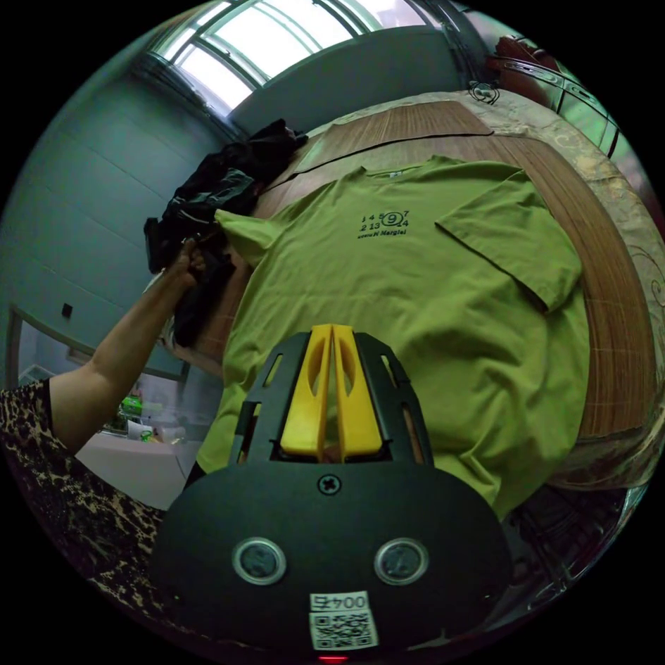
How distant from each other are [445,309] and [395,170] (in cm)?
38.9

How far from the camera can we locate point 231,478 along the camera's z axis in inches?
1.69

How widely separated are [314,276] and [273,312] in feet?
0.356

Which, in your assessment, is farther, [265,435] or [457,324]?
[457,324]

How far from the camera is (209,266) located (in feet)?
1.825

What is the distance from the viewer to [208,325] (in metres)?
0.533

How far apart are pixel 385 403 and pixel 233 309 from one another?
0.501 m

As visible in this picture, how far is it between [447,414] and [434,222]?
29.1cm

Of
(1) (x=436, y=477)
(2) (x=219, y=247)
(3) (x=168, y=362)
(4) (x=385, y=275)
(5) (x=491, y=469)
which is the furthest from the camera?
(3) (x=168, y=362)

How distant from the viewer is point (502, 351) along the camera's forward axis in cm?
16.7

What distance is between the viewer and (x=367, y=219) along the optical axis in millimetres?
346

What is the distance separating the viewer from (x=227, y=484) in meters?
0.041

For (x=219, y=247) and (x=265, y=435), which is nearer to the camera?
(x=265, y=435)

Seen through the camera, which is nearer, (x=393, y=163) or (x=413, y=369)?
(x=413, y=369)

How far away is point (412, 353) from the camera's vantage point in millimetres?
218

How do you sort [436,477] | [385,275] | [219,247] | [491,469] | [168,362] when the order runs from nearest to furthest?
[436,477] → [491,469] → [385,275] → [219,247] → [168,362]

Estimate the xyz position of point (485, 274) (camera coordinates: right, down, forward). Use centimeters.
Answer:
(19.6, -7.7, 20.1)

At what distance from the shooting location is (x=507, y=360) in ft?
0.533

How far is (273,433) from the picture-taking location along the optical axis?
62 millimetres

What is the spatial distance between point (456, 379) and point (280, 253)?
43.9cm

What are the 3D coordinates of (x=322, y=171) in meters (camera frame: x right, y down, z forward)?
(-0.036, -0.552, 0.544)

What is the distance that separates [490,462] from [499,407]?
60mm

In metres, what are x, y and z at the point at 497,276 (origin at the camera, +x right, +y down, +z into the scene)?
(0.208, -0.072, 0.191)
